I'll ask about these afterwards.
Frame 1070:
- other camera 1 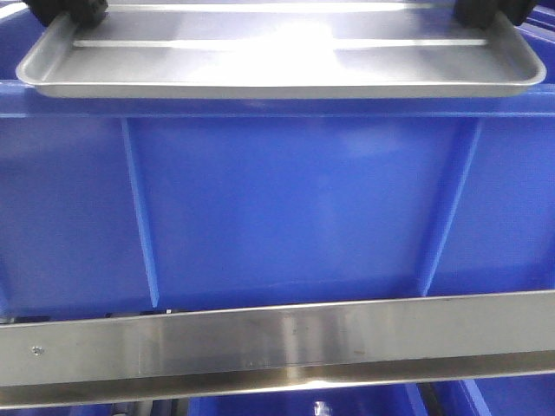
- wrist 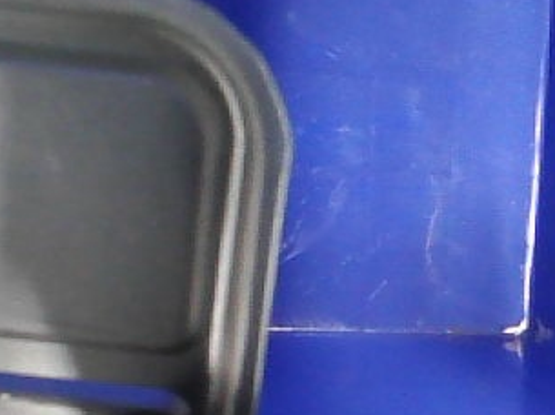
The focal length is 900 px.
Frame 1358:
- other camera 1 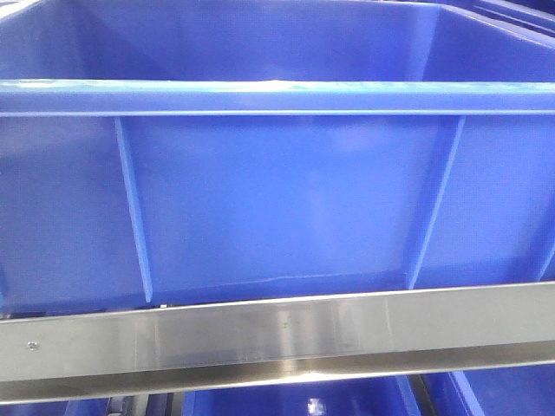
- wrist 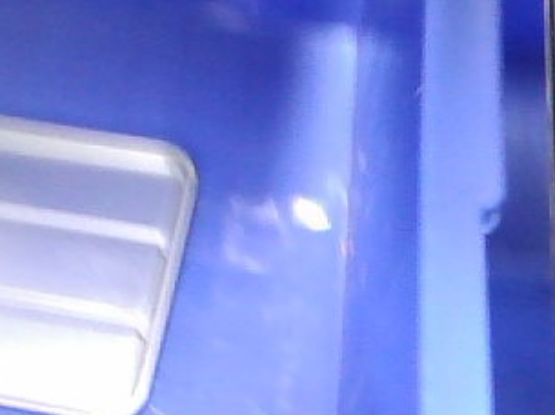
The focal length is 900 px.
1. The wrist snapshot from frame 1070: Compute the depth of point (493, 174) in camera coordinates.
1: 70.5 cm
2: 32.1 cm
2
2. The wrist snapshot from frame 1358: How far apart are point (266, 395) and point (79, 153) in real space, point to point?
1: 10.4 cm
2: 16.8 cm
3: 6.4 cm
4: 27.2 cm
2
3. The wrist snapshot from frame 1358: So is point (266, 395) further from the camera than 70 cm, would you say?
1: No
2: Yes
1
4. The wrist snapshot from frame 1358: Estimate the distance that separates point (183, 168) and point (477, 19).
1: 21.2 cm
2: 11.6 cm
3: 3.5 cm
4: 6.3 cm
1
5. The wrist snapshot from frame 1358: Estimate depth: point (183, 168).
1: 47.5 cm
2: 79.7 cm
1
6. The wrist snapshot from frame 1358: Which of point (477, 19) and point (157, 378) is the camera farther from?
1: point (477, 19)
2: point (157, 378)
2
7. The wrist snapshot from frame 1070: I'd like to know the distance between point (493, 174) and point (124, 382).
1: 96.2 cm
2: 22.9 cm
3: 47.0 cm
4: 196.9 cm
2
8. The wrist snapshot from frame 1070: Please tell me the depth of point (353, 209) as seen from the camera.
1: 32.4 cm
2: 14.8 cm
1
